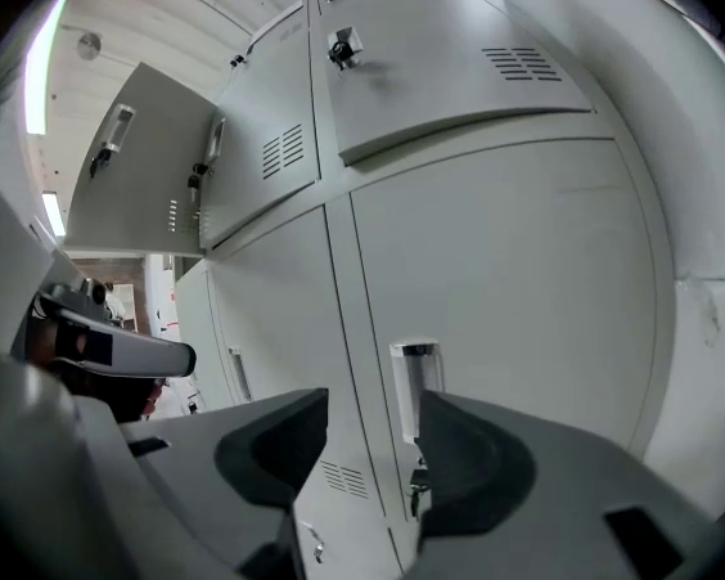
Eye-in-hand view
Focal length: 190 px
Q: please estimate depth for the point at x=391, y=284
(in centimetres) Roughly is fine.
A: About 16 cm.
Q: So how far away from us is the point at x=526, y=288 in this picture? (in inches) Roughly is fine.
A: About 4 in.
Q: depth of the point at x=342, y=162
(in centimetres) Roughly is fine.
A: About 18 cm.
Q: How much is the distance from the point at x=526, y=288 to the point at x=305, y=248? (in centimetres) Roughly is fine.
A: About 20 cm.
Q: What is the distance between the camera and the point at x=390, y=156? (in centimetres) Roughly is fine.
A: About 15 cm.
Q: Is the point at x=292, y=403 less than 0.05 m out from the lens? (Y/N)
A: N.
